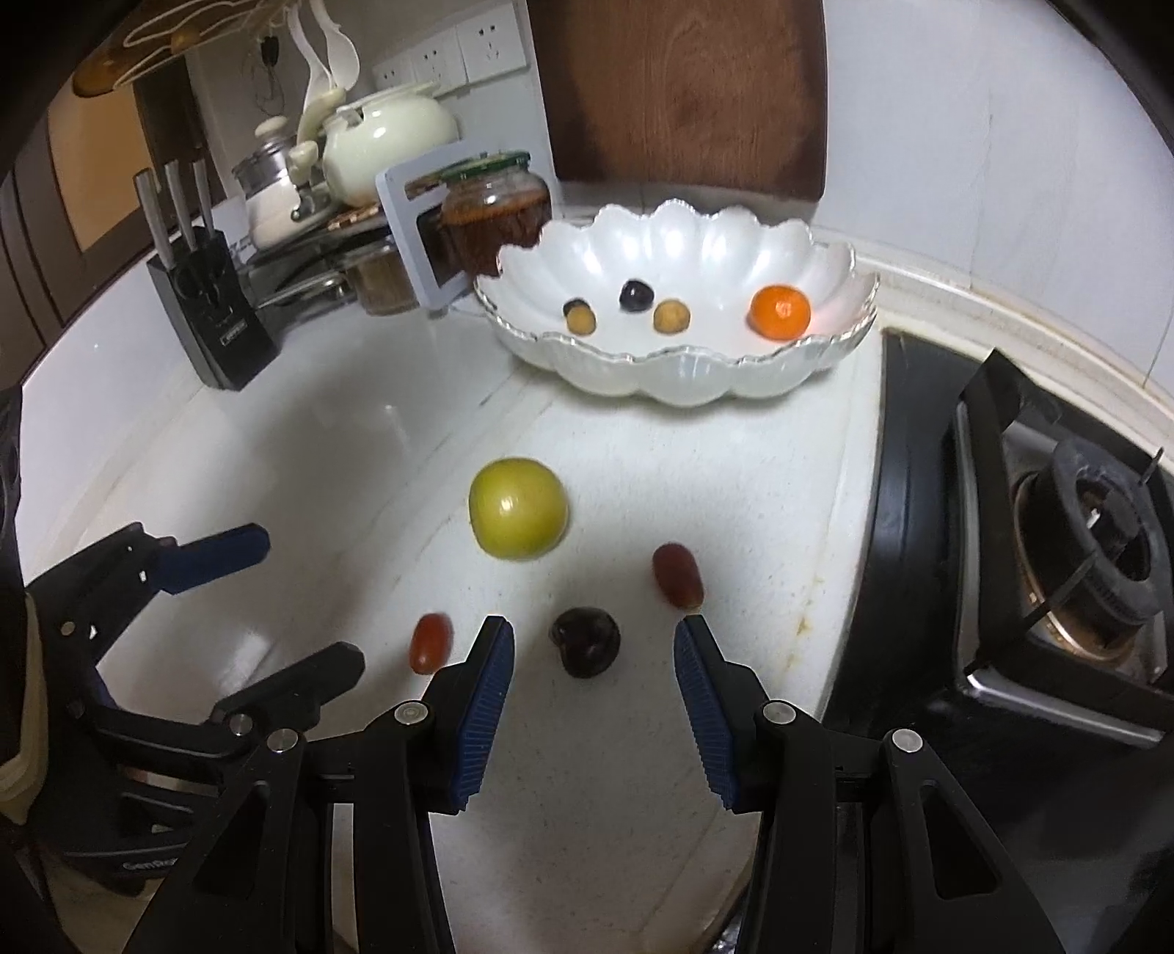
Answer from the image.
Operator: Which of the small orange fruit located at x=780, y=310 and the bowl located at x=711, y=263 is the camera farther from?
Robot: bowl
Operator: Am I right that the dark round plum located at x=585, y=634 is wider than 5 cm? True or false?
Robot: false
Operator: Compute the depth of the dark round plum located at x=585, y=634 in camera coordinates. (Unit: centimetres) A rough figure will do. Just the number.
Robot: 17
